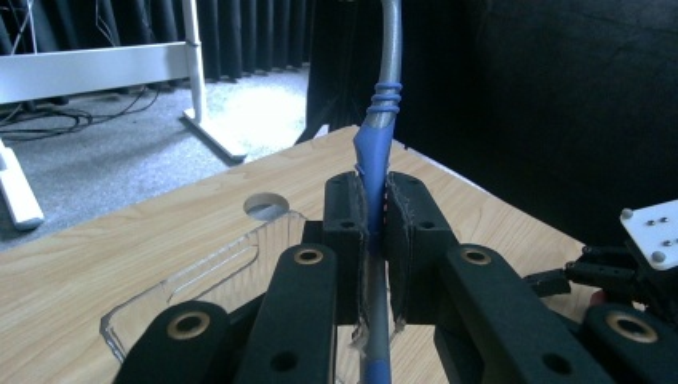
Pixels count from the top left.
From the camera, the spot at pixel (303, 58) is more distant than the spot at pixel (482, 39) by 134.9 centimeters.
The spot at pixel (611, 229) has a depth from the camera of 103.2 centimeters.
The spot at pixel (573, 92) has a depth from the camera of 101.1 centimeters.
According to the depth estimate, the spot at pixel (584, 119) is 100.9 centimeters from the camera.
